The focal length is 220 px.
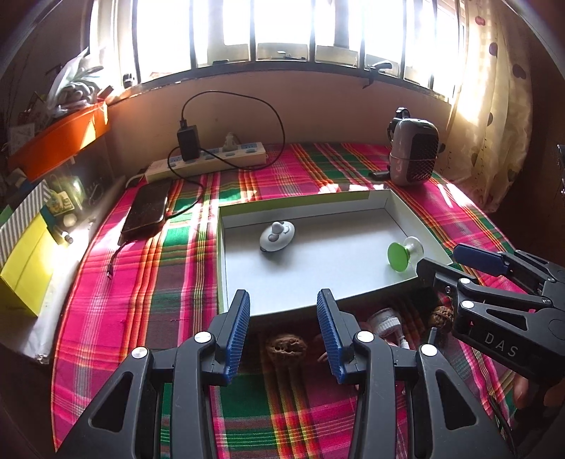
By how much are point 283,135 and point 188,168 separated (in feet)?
0.82

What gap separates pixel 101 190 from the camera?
36.5 centimetres

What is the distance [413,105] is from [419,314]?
0.62 metres

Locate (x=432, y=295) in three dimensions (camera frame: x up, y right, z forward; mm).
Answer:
(-62, 167, 195)

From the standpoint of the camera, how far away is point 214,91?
345mm

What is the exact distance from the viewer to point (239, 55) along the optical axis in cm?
36.4

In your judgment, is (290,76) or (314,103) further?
(314,103)

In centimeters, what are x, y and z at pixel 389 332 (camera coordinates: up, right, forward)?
(-7.7, 8.9, 15.4)

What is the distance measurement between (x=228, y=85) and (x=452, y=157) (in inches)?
30.21

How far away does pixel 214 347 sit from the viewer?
74 millimetres

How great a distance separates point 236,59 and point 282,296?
0.51m

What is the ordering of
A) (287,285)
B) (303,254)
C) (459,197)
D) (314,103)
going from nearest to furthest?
1. (287,285)
2. (303,254)
3. (459,197)
4. (314,103)

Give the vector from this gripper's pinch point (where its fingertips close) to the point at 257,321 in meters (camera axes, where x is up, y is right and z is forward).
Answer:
(-0.028, -0.019, 0.027)

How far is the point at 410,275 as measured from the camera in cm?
21.7

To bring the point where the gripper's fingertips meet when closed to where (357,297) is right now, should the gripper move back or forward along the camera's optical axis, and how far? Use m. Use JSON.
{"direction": "forward", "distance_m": 0.033}

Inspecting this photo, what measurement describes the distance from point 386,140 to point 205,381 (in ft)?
2.26

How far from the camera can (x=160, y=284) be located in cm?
21.2

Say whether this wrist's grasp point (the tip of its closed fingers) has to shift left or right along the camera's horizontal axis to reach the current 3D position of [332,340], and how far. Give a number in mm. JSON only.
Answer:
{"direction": "right", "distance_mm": 21}

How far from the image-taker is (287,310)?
155mm

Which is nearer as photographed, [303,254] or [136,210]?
[303,254]

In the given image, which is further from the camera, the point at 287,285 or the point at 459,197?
the point at 459,197

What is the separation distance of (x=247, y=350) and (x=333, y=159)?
41.7cm

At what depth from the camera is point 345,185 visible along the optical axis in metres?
0.35

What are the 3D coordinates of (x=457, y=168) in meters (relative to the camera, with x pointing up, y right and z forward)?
(0.258, 0.637, 0.570)

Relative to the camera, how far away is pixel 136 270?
223 mm

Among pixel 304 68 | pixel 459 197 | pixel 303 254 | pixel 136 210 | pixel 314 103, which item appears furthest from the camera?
pixel 314 103

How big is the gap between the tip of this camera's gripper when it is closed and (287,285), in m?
0.08
